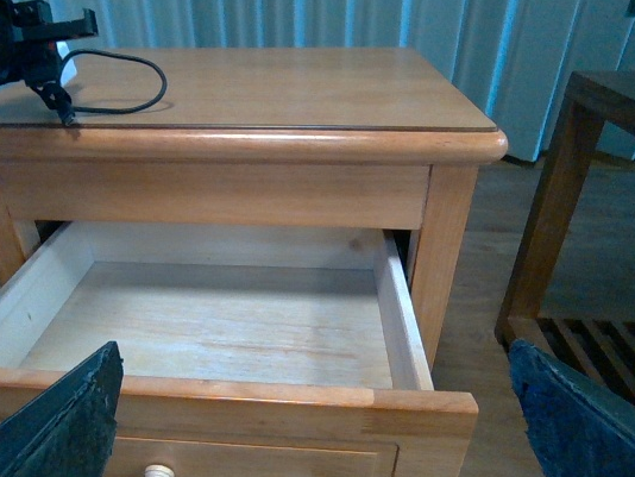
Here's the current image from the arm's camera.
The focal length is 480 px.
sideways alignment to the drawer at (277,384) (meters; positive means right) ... -0.004
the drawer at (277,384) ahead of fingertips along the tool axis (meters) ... 0.118
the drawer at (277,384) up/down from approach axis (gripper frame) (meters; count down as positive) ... 0.133
